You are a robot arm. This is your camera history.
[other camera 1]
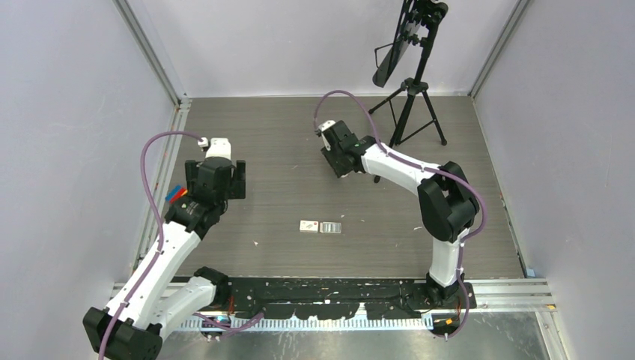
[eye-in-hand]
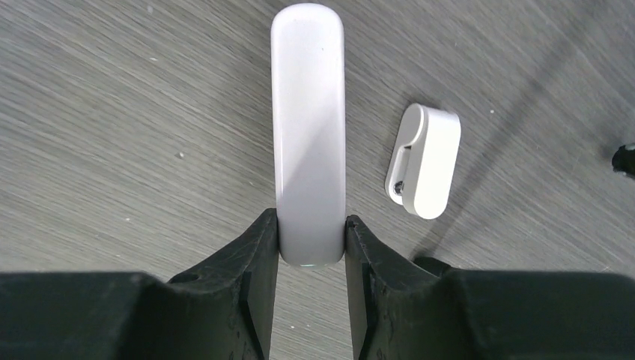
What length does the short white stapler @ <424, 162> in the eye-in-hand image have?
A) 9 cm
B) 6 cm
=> B) 6 cm
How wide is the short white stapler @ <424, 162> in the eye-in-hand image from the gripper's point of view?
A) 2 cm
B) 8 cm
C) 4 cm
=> C) 4 cm
